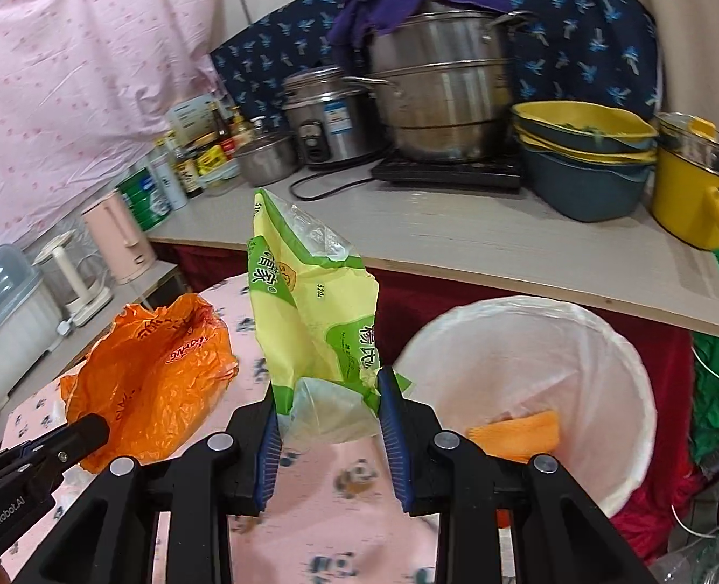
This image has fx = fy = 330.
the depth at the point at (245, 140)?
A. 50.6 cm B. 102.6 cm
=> B.
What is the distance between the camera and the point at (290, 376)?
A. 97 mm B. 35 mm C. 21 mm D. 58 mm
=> A.
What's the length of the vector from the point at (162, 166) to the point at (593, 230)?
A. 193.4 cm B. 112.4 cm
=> B.
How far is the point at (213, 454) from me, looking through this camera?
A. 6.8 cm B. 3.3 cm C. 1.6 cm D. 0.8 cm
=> A.
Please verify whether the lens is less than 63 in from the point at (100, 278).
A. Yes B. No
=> A.
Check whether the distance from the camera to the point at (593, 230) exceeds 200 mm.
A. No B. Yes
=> B.
